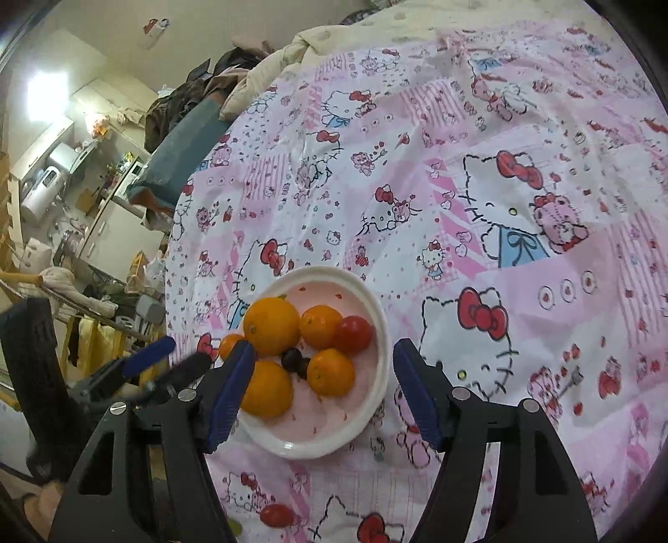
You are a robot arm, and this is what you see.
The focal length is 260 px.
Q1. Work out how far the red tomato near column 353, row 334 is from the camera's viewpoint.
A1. About 210 mm

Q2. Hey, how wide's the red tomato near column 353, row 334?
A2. About 32 mm

